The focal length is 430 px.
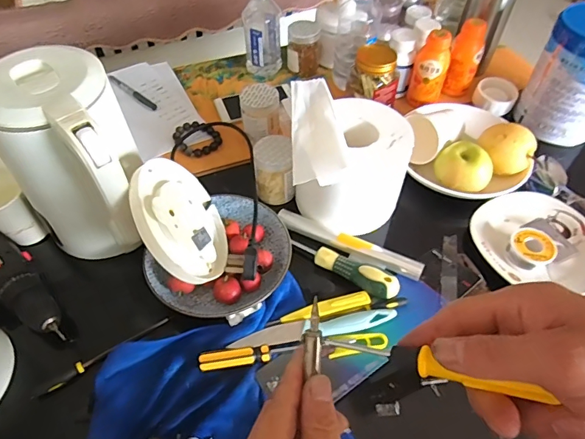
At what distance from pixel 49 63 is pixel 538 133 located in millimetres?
689

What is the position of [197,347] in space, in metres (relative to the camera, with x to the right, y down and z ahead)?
(-0.105, 0.142, 0.477)

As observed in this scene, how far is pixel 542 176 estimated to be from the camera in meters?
0.64

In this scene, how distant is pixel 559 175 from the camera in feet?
2.10

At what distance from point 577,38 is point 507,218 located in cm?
25.9

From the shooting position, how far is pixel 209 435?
430 millimetres

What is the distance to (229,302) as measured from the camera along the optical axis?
1.659ft

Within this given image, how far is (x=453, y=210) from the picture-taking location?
2.061 ft

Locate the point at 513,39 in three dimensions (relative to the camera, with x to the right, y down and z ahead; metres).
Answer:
(0.967, -0.786, 1.926)

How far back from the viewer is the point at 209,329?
49.4 cm

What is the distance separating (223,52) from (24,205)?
3.040ft

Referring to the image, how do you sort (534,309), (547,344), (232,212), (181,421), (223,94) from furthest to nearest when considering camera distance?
(223,94), (232,212), (181,421), (534,309), (547,344)

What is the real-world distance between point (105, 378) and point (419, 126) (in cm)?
50.9

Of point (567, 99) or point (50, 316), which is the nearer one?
point (50, 316)

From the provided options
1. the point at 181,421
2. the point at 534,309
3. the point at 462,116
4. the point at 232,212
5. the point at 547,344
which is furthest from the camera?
the point at 462,116

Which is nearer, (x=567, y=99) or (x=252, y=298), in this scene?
(x=252, y=298)

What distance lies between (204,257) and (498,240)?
38.2 cm

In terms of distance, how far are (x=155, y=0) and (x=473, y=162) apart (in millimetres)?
972

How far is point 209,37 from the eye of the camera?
127.0 cm

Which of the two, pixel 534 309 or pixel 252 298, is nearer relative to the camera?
pixel 534 309

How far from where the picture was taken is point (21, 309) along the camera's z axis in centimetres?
47.3

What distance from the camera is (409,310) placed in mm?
518

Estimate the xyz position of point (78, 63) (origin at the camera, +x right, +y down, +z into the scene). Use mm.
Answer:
(-217, -158, 440)
